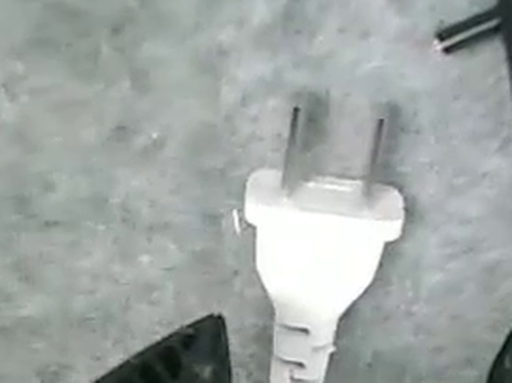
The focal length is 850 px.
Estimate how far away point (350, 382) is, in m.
0.16
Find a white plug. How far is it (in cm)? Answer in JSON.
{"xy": [325, 229], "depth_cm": 13.6}
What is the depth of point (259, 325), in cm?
15.1
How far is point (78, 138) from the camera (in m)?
0.14
